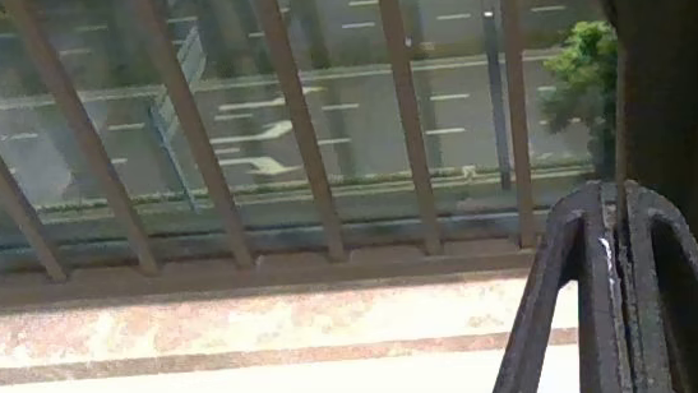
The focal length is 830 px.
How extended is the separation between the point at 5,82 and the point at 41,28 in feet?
0.332

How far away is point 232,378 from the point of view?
120.4cm

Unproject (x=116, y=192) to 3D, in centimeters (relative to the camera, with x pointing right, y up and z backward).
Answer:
(-26.7, 0.4, -109.6)

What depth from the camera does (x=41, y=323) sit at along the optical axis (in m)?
1.231

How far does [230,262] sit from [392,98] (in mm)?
336

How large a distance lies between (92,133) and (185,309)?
10.96 inches

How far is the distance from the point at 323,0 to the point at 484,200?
0.336 m

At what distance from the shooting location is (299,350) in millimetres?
1112

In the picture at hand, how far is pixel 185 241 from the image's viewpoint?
3.876ft

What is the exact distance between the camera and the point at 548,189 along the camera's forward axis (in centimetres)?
107.2

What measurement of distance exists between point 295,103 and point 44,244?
393 mm

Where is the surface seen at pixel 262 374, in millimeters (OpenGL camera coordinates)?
(-112, -243, -1195)

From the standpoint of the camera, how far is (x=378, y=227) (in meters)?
1.137

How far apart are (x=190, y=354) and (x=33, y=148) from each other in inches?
12.14

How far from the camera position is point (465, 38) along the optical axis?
36.71 inches

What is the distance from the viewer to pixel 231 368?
115.0 centimetres

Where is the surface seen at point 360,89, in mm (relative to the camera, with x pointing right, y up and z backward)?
(19, 123, -994)

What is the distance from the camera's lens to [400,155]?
105.0 cm
